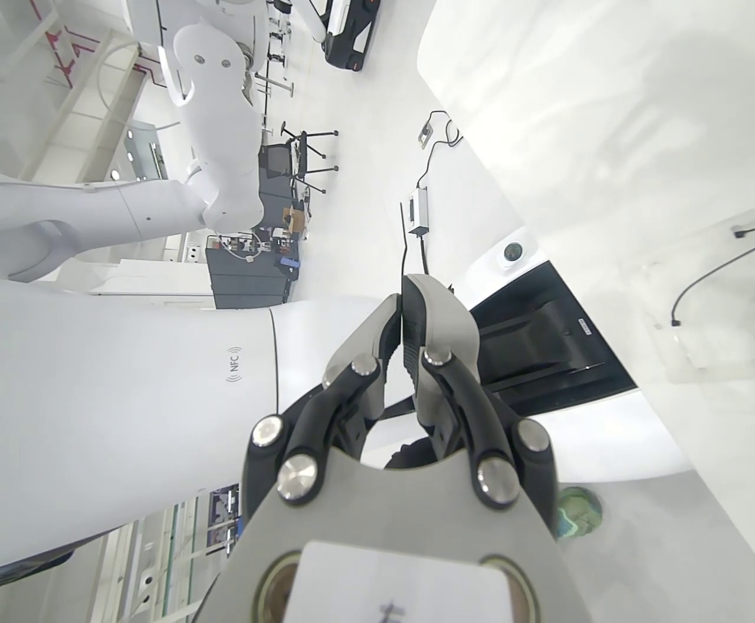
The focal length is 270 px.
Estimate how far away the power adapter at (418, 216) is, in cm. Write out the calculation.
Real span ≈ 29.3 cm
Edge pixels: (418, 187), (418, 237)
Span in pixels = 237 - 187 = 50 px
Distance = focal length · real span / span in pixels = 270 · 29.3 / 50 = 158.2 cm
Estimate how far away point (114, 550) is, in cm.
317.0
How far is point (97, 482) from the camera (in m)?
0.22
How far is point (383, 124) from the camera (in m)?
2.11
